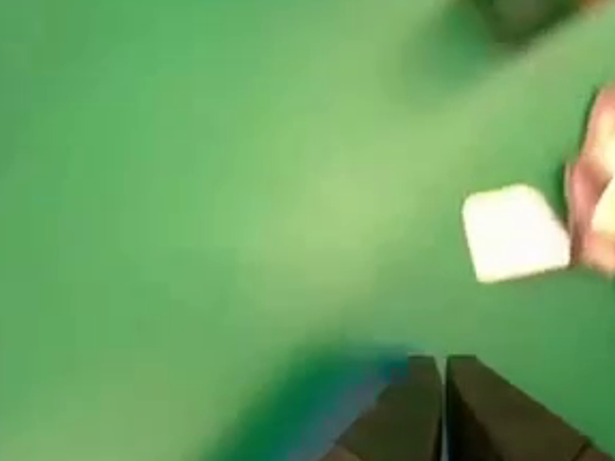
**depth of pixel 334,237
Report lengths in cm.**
32.1

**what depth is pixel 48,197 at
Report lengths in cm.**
29.8

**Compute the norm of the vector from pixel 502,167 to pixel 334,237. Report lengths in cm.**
9.3

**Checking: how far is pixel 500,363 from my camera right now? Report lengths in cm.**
33.5

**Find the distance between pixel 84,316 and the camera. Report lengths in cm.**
29.9

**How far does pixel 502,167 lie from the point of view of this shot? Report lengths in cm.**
33.9

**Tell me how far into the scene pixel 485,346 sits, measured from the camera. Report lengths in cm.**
33.4

